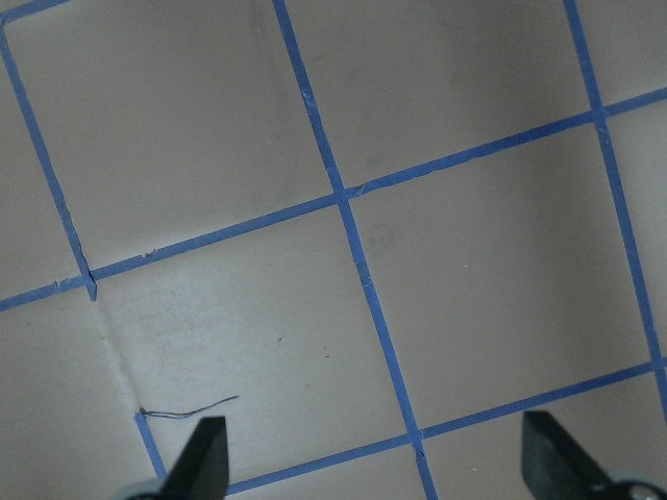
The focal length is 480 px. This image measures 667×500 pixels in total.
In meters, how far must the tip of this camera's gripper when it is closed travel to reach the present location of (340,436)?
0.329

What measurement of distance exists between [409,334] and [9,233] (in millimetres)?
380

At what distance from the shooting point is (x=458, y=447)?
1.529 feet

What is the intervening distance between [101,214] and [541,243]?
401 millimetres

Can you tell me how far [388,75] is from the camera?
42.4cm

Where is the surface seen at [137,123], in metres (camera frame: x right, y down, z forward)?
(-0.176, -0.113, 0.431)

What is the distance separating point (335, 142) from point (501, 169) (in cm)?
15.1

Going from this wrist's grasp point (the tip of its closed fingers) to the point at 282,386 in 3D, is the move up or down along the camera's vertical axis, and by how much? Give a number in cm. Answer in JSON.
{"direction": "down", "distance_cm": 7.2}

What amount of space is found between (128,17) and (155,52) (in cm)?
3.7

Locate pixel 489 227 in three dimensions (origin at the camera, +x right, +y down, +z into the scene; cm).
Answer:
(13.9, -2.0, 44.0)

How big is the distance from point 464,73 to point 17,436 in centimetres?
54.1

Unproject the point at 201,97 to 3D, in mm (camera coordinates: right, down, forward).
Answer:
(-118, -135, 427)

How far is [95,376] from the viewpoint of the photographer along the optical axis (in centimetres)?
46.0

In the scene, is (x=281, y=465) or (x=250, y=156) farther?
(x=281, y=465)

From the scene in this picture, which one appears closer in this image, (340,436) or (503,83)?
(503,83)

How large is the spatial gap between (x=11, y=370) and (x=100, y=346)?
0.091 meters

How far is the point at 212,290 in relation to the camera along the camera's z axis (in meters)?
0.449

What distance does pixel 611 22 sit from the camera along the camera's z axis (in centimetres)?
41.7

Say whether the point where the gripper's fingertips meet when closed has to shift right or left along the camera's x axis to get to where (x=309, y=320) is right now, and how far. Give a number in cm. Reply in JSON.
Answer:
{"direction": "left", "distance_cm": 3.7}

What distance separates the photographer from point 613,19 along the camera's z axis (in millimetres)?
416

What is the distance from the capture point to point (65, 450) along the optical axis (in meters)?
0.469

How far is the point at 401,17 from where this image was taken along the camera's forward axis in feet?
1.371

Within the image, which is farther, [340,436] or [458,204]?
[340,436]

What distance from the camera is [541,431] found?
0.131 m

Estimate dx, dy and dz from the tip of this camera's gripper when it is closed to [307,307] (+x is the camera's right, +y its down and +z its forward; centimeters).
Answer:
(-3.7, -0.4, 29.0)
